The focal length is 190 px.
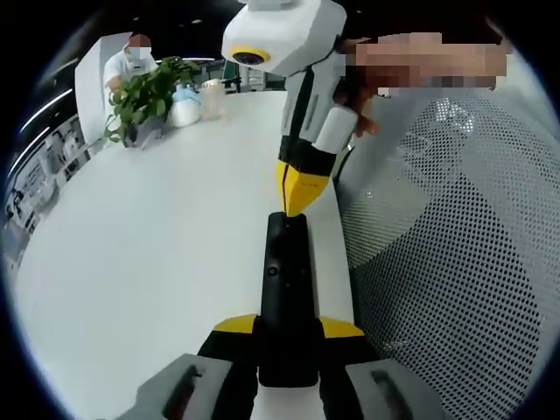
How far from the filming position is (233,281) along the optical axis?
0.145 m

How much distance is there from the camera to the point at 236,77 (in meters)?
1.283

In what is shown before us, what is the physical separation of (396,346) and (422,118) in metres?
0.203

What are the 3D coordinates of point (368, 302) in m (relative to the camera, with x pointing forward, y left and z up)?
(0.138, -0.068, -0.067)

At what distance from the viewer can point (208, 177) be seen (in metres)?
0.254

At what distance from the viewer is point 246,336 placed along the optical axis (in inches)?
3.08

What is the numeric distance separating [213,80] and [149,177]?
37.2cm

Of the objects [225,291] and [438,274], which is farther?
[225,291]

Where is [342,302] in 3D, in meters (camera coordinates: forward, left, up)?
(0.132, -0.042, -0.061)

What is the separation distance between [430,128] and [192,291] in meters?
0.259

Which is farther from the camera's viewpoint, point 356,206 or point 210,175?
point 210,175

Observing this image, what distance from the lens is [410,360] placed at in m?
0.084

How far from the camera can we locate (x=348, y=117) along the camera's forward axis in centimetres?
9.2

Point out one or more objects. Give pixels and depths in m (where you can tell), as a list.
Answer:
- white desk (158, 262): 0.151 m
- person (122, 63)

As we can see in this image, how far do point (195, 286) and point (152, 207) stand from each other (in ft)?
0.497

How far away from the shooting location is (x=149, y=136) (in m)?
0.369

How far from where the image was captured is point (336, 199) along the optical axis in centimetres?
21.8

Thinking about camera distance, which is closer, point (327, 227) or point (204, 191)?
point (327, 227)
